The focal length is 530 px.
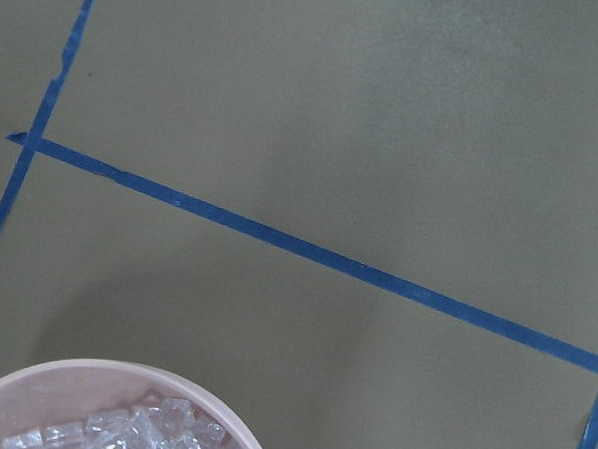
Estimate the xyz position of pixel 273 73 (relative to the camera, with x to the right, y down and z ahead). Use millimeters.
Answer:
(-17, -100, 354)

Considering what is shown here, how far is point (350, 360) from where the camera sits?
331 mm

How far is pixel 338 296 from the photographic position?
336 mm

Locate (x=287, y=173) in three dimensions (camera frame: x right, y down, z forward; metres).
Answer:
(-0.008, -0.034, 0.346)

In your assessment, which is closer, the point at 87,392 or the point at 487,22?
the point at 87,392

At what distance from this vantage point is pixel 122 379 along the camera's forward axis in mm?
308

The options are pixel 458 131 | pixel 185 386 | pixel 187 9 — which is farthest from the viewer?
pixel 187 9

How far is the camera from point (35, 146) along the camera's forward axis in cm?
36.3

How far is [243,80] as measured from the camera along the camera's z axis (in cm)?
35.5

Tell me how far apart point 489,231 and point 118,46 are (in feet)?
0.907

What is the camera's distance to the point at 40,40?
37.0cm

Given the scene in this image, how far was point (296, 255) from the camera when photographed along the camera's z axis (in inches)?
13.41

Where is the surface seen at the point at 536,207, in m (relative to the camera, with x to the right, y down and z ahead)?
(0.148, -0.011, 0.331)

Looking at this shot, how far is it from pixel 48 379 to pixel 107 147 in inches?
6.34

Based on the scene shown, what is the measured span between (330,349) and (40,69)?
27.7 cm

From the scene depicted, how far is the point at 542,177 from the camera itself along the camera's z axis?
33.2 centimetres

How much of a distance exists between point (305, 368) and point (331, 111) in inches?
6.57

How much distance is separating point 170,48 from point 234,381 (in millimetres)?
226

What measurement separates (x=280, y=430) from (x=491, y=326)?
0.482 ft

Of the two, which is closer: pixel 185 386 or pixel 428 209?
pixel 185 386

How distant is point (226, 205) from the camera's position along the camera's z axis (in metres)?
0.348

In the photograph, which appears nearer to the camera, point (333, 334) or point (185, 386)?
point (185, 386)

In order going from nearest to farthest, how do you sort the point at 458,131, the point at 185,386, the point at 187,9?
the point at 185,386 → the point at 458,131 → the point at 187,9
